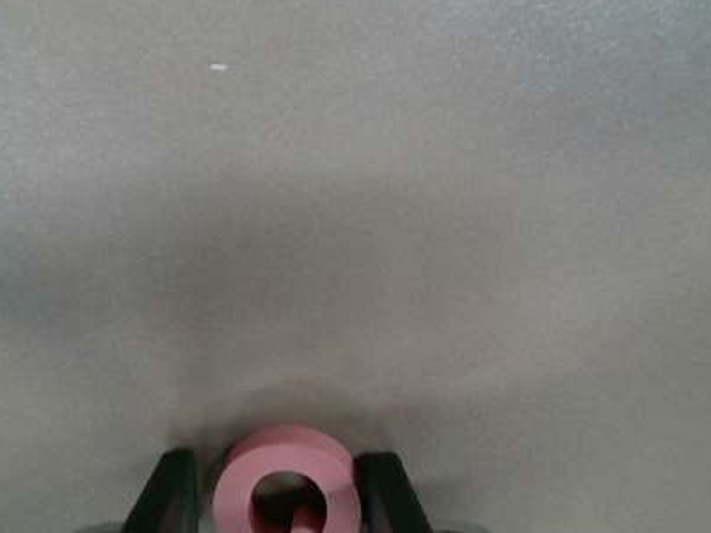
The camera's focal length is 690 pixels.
From this vantage point, how far off is pixel (708, 402), in mm? Format: JSON

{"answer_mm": 152}

depth of pixel (548, 169)
(in mm) Format: JSON

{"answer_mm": 141}

Is pixel (439, 98) less than 60 mm from the camera? Format: JSON

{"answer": false}

I'd like to know the distance between pixel (463, 274) and pixel (439, 98). (in mm) Format: JSON

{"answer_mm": 37}

Depth of pixel (516, 416) from the viewer, in mm? Format: JSON

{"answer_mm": 153}

Estimate how far pixel (548, 169) lies from pixel (708, 402) in the physical scene. (in mm) Format: JSON

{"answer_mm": 62}

